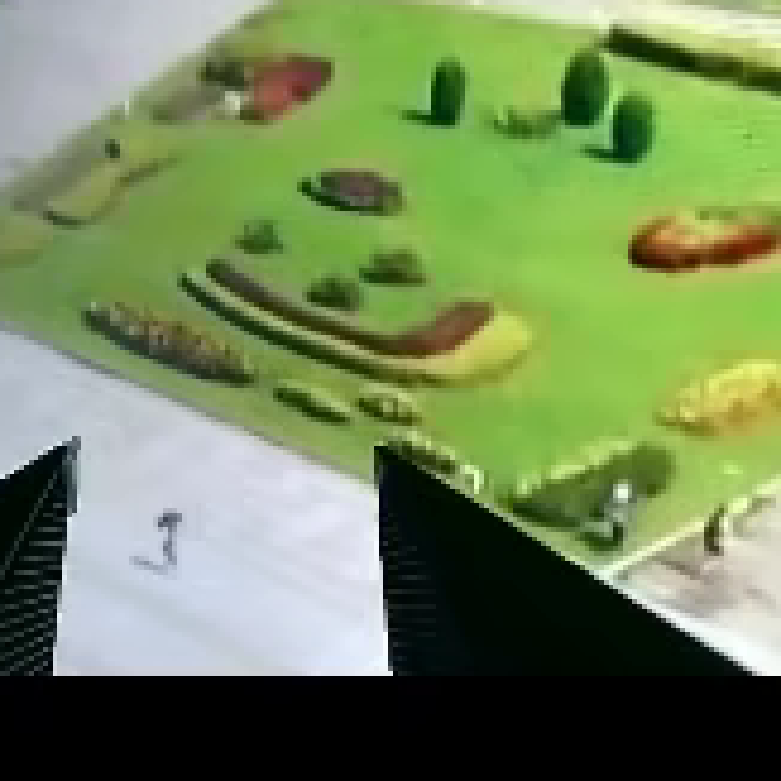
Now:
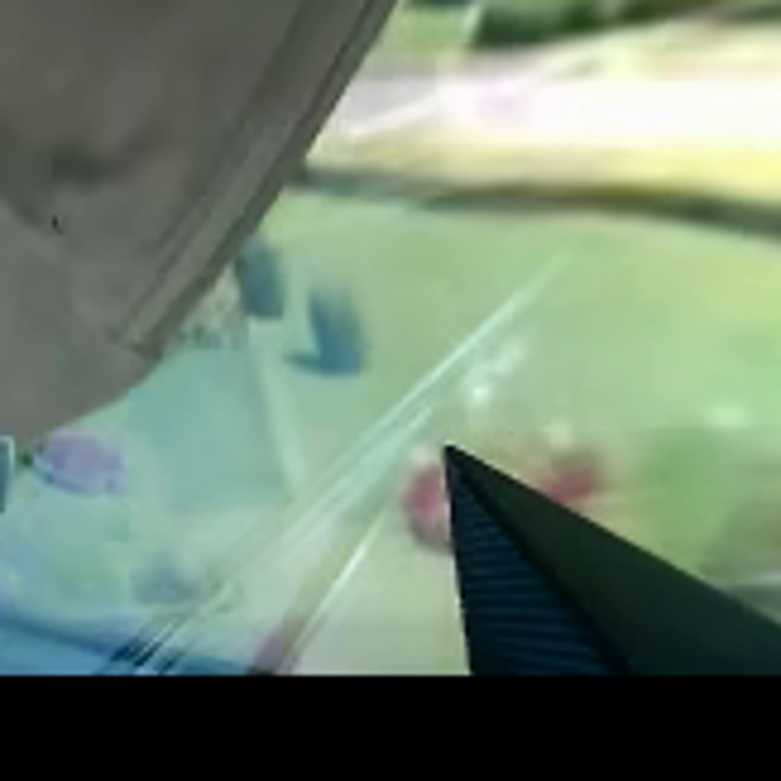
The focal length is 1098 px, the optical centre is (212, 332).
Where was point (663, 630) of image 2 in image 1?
on the gripper
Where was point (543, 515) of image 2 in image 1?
on the gripper
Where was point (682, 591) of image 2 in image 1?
on the gripper
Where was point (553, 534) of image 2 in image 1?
on the gripper
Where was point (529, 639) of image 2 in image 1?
on the gripper
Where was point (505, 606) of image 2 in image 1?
on the gripper
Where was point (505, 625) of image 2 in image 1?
on the gripper
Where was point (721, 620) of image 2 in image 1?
on the gripper
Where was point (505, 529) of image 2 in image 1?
on the gripper
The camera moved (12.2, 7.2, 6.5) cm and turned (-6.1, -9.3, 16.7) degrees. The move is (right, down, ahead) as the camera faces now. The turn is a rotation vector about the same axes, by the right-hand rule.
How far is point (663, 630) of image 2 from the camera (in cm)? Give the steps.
In image 1: it moves with the camera, so can't triangulate
Depth by eye ≈ 11.2 cm
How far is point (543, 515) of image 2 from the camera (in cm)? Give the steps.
In image 1: it moves with the camera, so can't triangulate
Depth by eye ≈ 14.5 cm
